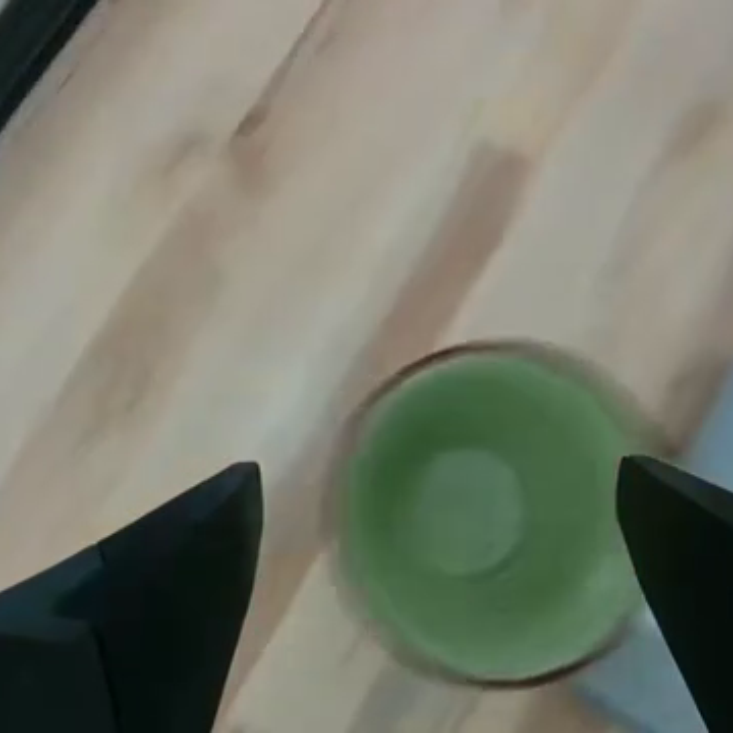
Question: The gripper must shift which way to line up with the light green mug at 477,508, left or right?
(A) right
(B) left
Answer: (A)

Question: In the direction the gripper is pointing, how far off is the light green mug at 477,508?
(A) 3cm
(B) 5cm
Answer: (B)

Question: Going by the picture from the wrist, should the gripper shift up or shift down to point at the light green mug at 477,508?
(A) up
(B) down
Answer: (B)

